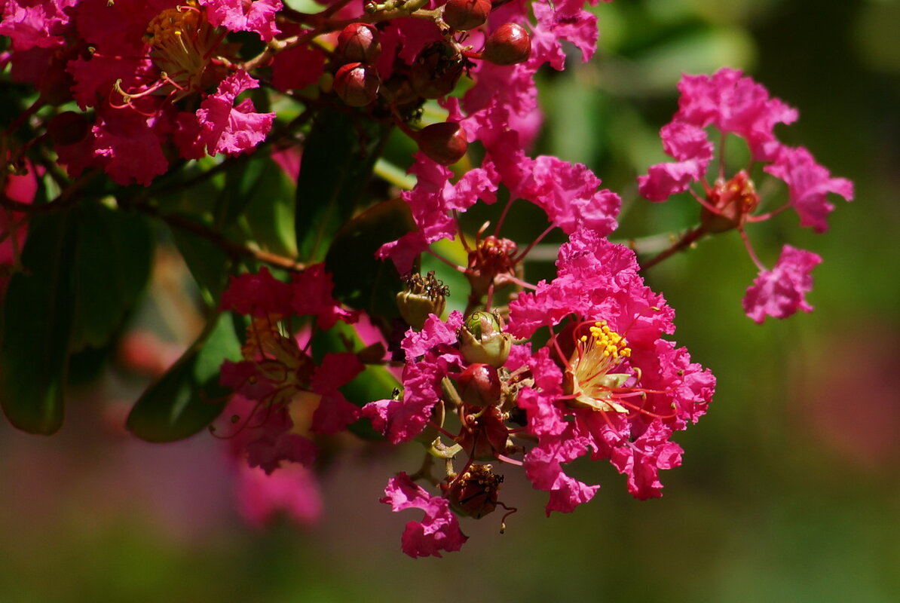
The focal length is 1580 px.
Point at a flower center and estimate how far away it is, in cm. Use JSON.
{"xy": [597, 369], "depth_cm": 22.5}
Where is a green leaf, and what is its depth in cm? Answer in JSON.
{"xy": [334, 176], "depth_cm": 25.6}
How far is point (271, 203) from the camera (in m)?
0.276
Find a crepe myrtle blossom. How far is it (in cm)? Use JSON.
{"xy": [549, 385], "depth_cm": 21.4}
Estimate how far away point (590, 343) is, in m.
0.227
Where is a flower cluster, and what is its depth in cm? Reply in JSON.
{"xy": [739, 189], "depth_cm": 26.8}
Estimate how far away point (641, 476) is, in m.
0.220
